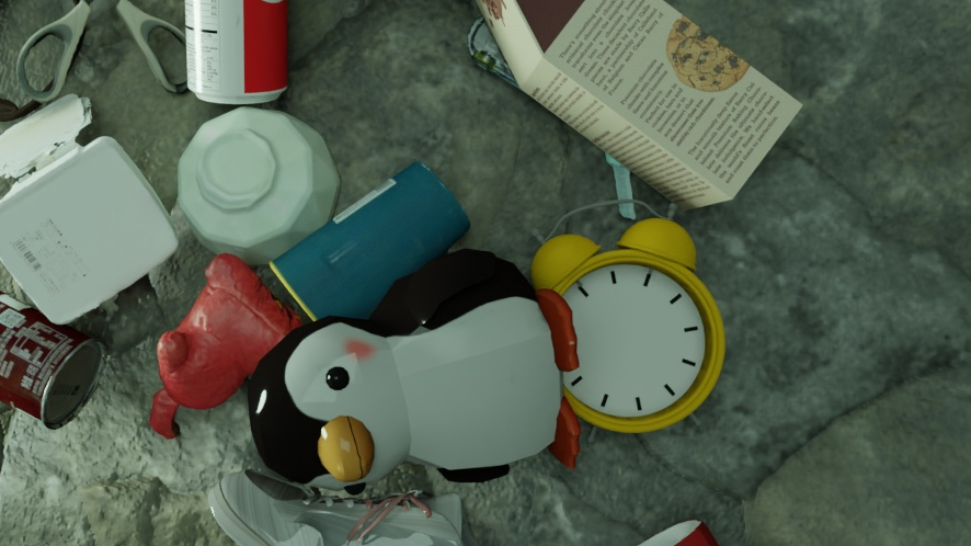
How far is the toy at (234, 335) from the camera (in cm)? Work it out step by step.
Edge pixels: (274, 296), (150, 425)
Actual span ≈ 12.0 cm
Apparent span = √((274 − 150)² + (425 − 296)²) = 179 px
Focal length ≈ 1010 px
Distance = focal length × actual span ÷ apparent span = 1010 × 12.0 ÷ 179 = 67.7 cm
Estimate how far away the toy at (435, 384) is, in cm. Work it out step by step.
Edge pixels: (254, 369), (576, 369)
Actual span ≈ 19.5 cm
Apparent span = 576 − 254 = 322 px
Distance = focal length × actual span ÷ apparent span = 1010 × 19.5 ÷ 322 = 61.2 cm
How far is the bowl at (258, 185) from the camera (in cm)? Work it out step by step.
Edge pixels: (177, 185), (339, 185)
Actual span ≈ 11.3 cm
Apparent span = 339 − 177 = 162 px
Distance = focal length × actual span ÷ apparent span = 1010 × 11.3 ÷ 162 = 70.5 cm
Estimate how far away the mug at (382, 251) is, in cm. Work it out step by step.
Edge pixels: (297, 305), (454, 195)
Actual span ≈ 12.8 cm
Apparent span = √((454 − 297)² + (305 − 195)²) = 192 px
Distance = focal length × actual span ÷ apparent span = 1010 × 12.8 ÷ 192 = 67.3 cm
